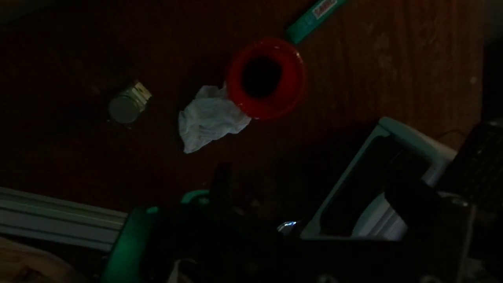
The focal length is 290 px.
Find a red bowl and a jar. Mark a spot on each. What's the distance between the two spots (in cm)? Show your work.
Red bowl: at (290, 84), depth ≈ 55.0 cm
Jar: at (139, 95), depth ≈ 47.5 cm
Difference across the image ≈ 25.9 cm
Depth difference = 55.0 - 47.5 = 7.5 cm
Total distance = √(difference across the image² + depth difference²) = √(25.9² + 7.5²) = 27.0 cm
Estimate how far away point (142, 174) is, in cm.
61.1
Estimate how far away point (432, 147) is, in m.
0.497
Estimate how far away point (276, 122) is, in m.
0.609
